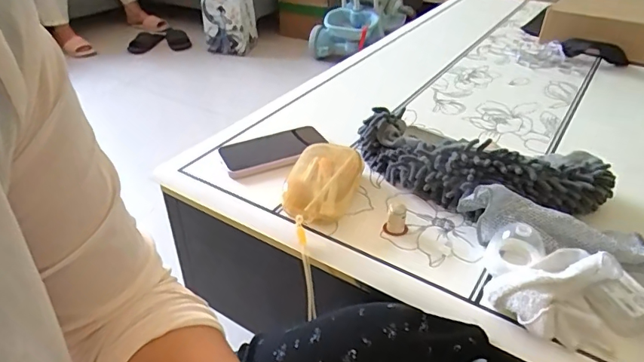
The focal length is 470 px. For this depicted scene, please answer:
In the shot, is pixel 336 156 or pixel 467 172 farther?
pixel 336 156

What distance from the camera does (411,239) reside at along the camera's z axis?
22.37 inches

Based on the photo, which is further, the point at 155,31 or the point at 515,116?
the point at 155,31

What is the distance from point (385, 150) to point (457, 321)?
11.18 inches

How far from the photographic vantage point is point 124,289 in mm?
321

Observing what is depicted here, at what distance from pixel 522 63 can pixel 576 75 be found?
108 mm

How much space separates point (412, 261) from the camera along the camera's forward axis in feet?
1.760

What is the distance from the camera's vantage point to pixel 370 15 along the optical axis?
2.055 metres

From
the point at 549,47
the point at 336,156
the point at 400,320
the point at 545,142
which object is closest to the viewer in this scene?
the point at 400,320

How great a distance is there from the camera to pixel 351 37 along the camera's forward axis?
6.891 ft

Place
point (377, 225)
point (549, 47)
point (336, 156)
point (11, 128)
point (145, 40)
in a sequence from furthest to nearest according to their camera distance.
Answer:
point (145, 40) > point (549, 47) > point (336, 156) > point (377, 225) > point (11, 128)

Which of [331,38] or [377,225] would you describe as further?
[331,38]

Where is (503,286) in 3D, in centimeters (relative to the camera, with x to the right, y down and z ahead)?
(17.4, 10.2, 45.5)

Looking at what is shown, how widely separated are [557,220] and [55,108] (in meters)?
0.503

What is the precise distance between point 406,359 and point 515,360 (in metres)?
0.118

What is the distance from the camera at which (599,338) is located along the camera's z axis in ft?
1.438

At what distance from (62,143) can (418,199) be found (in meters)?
0.462

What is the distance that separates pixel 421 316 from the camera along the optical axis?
45.6 cm

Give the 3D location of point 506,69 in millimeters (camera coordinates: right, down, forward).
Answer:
(394, -240, 1016)

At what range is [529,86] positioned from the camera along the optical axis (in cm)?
93.6

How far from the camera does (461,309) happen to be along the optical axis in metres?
0.472

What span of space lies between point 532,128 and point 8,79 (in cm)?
76.3

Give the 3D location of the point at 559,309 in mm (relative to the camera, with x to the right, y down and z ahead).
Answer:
(225, 122, 451)
